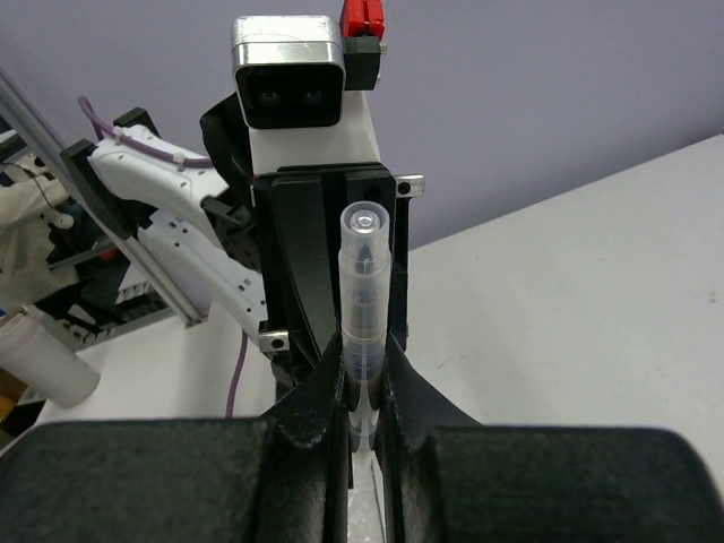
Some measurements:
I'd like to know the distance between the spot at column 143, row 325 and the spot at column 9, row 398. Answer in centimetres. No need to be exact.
174 centimetres.
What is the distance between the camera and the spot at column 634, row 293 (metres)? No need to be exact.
0.58 metres.
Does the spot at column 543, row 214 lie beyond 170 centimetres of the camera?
No.
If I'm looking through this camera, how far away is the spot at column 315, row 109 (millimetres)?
181 millimetres.
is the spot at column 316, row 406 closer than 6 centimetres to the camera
No.
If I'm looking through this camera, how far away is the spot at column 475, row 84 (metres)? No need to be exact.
0.68 metres.
